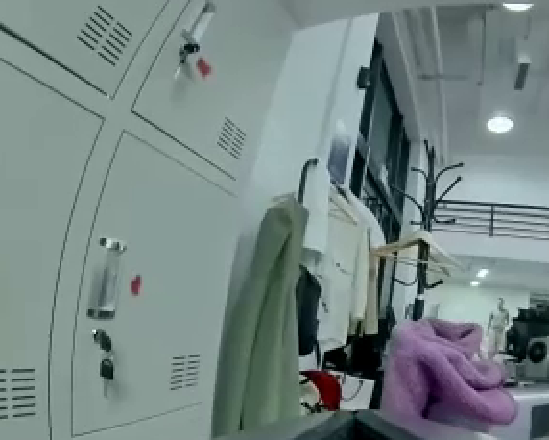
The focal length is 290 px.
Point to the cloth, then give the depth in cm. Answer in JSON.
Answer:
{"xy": [442, 373], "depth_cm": 10.4}

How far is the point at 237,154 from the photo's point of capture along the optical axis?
2.061ft

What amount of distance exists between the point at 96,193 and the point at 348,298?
1168 millimetres

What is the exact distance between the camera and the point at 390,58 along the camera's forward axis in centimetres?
398.2

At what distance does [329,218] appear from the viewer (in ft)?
4.67

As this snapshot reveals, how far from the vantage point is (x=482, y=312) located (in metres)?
5.16

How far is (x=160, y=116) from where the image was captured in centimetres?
47.0

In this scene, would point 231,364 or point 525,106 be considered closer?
point 231,364

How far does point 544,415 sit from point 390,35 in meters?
4.65

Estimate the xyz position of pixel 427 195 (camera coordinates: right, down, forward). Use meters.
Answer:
(0.744, -0.146, 1.318)

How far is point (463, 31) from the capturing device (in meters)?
3.53

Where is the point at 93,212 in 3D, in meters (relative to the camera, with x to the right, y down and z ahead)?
(-0.244, -0.016, 0.386)

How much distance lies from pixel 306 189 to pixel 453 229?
19.055 feet

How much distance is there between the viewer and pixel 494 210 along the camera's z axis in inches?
209.25

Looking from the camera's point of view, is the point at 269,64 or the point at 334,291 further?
the point at 334,291

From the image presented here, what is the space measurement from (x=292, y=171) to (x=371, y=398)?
1632mm

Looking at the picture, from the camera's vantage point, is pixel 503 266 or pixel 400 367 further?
pixel 503 266

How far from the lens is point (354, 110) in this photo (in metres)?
2.36
